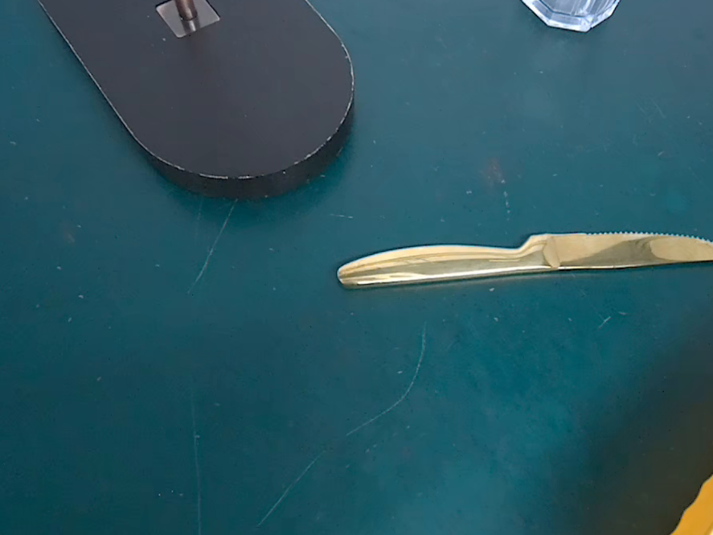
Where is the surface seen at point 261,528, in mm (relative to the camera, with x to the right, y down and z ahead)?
(-37, 100, 223)

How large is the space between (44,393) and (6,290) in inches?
2.03

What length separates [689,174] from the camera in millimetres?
295

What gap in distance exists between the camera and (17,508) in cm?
23.0

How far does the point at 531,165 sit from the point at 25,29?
288 mm

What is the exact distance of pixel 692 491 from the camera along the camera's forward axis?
22.1cm

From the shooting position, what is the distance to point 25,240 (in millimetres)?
281

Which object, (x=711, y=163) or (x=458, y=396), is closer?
(x=458, y=396)

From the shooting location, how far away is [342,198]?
11.43 inches

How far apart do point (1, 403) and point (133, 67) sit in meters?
0.162

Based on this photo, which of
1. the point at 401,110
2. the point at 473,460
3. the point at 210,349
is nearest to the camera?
the point at 473,460

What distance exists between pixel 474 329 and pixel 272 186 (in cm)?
12.1

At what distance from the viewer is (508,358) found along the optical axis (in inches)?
9.88

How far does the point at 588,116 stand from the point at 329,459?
9.30 inches

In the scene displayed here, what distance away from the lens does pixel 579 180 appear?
0.294 meters

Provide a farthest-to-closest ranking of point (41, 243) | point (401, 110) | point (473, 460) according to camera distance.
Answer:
point (401, 110), point (41, 243), point (473, 460)

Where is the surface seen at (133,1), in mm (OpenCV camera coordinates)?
(-116, -133, 325)

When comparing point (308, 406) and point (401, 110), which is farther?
point (401, 110)

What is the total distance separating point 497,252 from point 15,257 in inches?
8.97

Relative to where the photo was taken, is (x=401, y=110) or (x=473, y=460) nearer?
(x=473, y=460)

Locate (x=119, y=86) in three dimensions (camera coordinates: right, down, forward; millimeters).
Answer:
(-115, -83, 300)

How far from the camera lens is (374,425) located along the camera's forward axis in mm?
239

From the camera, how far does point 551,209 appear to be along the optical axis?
11.25 inches
